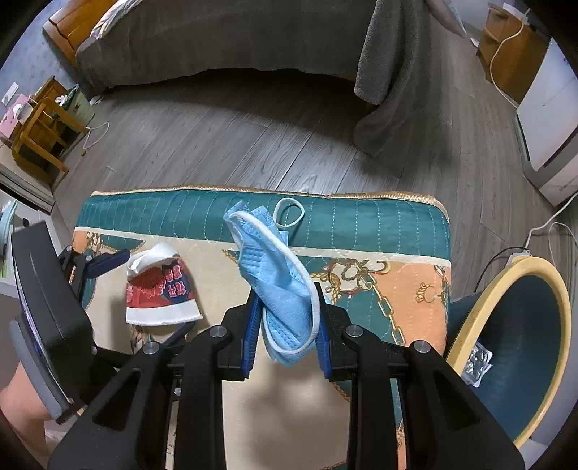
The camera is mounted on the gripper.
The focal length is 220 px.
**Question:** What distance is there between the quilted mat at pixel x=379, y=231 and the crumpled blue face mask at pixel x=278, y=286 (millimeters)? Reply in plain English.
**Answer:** The straight-line distance between the quilted mat at pixel x=379, y=231 and the crumpled blue face mask at pixel x=278, y=286 is 108 mm.

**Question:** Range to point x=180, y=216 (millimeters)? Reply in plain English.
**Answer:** In camera coordinates, point x=180, y=216 has a depth of 205 mm.

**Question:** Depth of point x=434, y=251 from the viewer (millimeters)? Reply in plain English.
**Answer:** In camera coordinates, point x=434, y=251 has a depth of 162 mm.

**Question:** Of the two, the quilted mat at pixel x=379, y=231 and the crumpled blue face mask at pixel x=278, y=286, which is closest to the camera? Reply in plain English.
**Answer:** When the quilted mat at pixel x=379, y=231 and the crumpled blue face mask at pixel x=278, y=286 are compared by distance to the camera, the closer is the crumpled blue face mask.

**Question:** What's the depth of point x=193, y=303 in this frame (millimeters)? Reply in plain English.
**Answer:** Seen from the camera, point x=193, y=303 lies at a depth of 173 mm.

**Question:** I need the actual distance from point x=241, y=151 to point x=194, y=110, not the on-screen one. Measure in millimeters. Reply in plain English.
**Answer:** distance from point x=241, y=151 to point x=194, y=110 is roughly 298 mm

